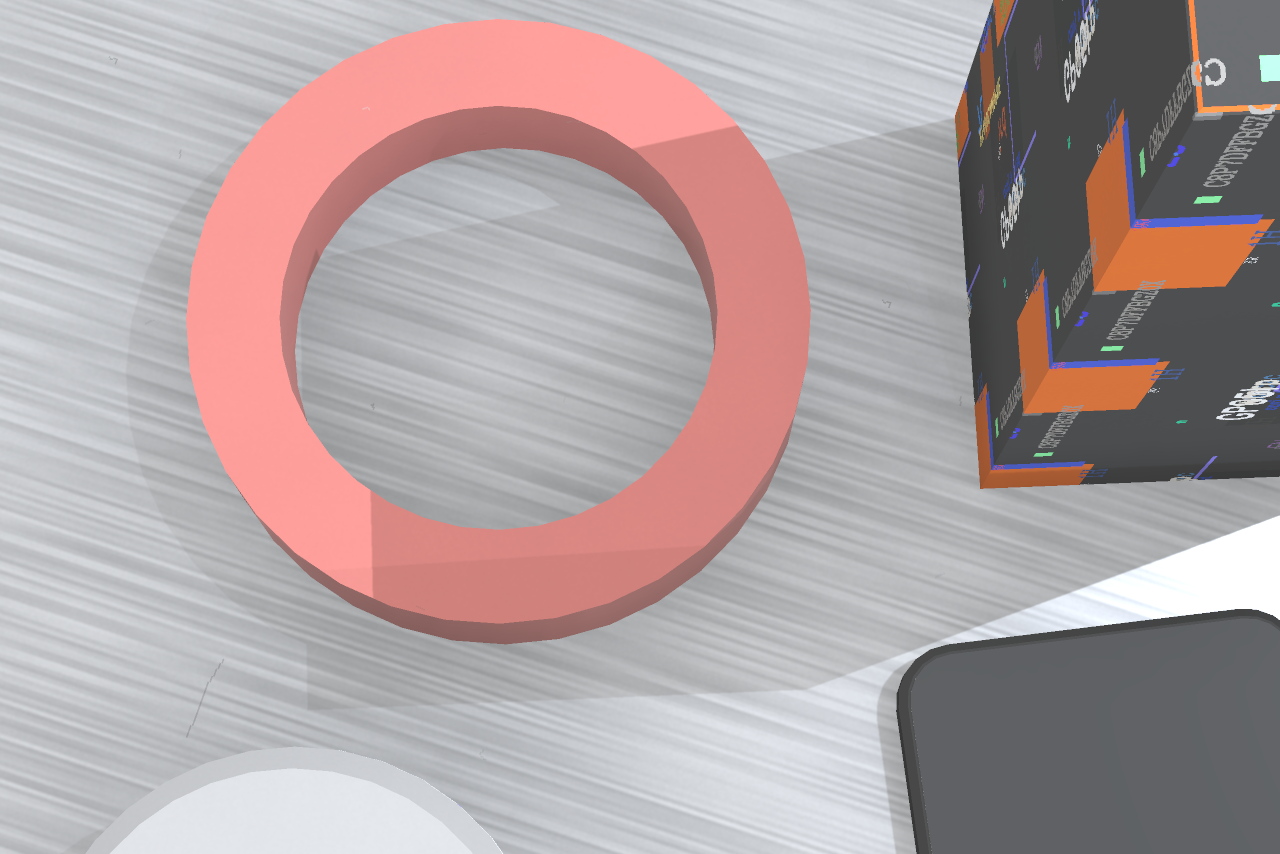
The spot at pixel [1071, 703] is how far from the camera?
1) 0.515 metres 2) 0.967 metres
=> 1)
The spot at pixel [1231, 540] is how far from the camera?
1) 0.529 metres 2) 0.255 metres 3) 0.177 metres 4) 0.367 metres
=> 1)
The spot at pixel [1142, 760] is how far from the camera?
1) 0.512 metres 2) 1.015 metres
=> 1)
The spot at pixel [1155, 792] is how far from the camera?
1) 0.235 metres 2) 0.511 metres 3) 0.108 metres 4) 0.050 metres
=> 2)
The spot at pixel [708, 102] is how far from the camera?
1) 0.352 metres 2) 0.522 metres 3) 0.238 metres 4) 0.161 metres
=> 2)
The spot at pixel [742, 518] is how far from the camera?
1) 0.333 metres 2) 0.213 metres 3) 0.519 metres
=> 3)
